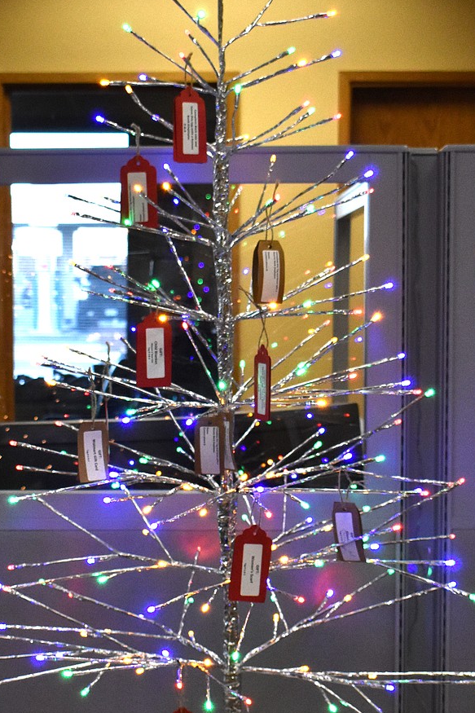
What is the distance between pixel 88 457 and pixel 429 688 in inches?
28.7

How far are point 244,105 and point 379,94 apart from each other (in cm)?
46

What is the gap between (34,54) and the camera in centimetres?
387

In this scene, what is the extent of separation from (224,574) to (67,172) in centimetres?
70

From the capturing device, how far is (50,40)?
3871 mm

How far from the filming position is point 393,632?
1902 millimetres

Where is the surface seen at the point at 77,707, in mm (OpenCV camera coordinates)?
(-264, 581, 1879)

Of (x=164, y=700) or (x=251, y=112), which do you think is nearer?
(x=164, y=700)

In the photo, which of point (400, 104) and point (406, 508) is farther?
point (400, 104)

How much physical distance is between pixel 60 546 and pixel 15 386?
28 cm

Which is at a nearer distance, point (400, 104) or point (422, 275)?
point (422, 275)

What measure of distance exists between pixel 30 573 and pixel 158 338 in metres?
0.53

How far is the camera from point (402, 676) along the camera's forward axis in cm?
187

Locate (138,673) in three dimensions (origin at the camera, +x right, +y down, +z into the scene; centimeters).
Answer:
(-16, 52, 186)

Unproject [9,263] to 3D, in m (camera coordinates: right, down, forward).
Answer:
(-0.37, -0.15, 1.89)

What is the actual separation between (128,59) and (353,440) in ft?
7.86

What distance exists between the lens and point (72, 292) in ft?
6.78

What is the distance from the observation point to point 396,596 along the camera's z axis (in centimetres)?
190

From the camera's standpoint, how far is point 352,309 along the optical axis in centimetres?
195

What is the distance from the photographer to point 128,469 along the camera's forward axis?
1939 millimetres

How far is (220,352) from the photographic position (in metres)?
1.67
